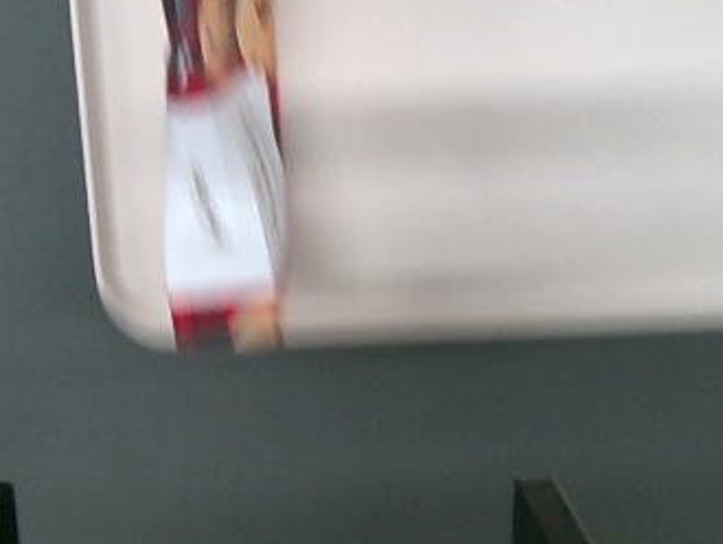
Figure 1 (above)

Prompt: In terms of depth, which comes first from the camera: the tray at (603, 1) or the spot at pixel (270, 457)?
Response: tray at (603, 1)

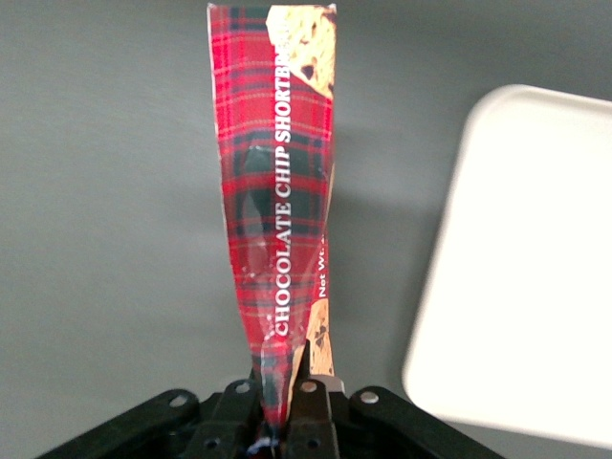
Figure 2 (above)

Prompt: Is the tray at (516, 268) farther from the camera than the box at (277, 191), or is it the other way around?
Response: tray

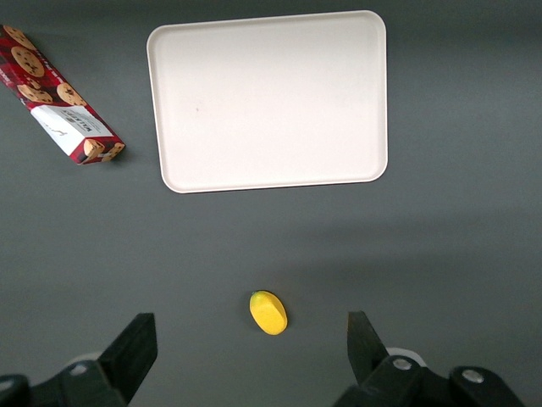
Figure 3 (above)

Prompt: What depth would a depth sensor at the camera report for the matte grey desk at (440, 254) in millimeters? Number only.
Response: 580

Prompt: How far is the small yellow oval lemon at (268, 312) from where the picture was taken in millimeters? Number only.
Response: 558

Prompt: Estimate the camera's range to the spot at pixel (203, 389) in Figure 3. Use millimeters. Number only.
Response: 638

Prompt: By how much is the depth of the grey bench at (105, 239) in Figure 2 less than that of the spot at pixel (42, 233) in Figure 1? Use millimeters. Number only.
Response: 74

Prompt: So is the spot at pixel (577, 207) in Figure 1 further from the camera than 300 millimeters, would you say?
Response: yep

